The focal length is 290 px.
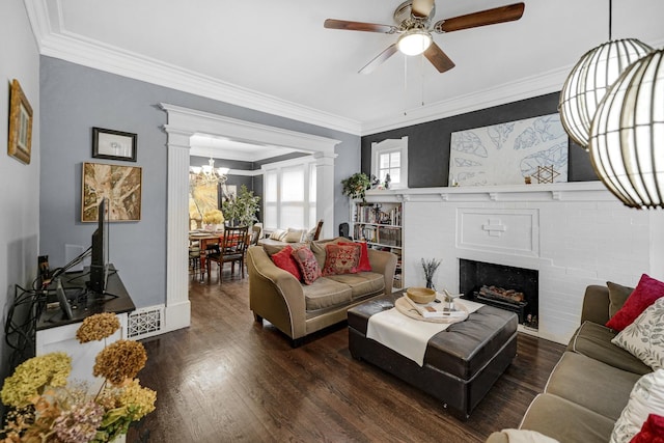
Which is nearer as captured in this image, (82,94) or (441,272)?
(82,94)

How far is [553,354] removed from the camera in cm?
272

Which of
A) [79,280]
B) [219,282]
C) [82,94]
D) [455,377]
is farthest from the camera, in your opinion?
[219,282]

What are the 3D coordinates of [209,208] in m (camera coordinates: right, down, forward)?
(-3.01, -0.33, 7.16)

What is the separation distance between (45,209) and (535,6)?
4.11 m

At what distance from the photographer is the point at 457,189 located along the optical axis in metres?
3.63

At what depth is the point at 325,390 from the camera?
2.15 meters

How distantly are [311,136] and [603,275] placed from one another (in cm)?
369

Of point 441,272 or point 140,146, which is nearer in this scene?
point 140,146

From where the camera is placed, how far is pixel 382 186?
471cm

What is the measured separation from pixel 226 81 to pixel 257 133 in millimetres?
658

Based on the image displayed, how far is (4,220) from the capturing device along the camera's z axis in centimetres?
143

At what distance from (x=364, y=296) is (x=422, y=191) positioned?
1.64 m

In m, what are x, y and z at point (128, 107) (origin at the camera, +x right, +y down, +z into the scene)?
(-1.97, -1.10, 2.82)

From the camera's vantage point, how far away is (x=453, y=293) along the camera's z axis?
376 cm

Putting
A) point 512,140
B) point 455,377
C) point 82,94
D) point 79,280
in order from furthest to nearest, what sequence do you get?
point 512,140 → point 82,94 → point 79,280 → point 455,377

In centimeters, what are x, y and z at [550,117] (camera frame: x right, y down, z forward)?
(231, -110, 310)

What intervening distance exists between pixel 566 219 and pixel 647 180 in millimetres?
2883

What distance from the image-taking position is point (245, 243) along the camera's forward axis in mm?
5246

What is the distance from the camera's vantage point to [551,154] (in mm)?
3113

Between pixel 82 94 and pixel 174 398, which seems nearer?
pixel 174 398

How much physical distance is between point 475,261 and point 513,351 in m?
1.41

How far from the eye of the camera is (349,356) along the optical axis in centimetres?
264
